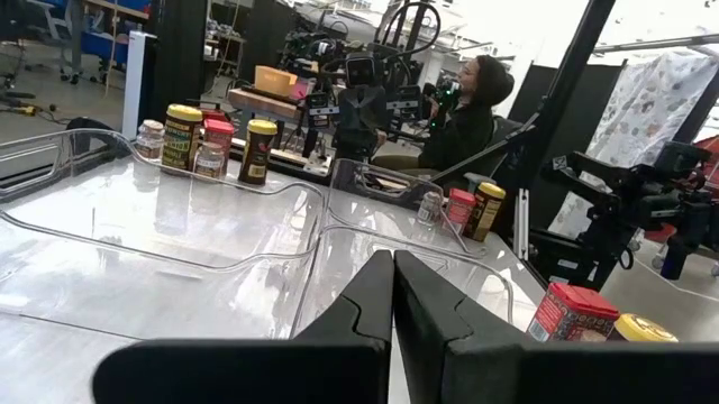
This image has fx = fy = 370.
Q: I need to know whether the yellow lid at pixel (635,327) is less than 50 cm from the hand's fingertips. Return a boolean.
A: true
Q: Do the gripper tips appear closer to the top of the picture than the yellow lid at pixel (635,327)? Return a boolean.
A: true
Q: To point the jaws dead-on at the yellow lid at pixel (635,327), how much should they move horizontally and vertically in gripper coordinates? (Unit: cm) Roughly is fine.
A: 22 cm to the right, 14 cm down
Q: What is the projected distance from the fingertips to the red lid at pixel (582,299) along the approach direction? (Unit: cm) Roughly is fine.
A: around 24 cm
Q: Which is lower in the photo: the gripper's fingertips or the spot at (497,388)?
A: the spot at (497,388)
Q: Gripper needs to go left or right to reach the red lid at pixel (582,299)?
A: right
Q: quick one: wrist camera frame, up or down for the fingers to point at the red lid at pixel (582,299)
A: down
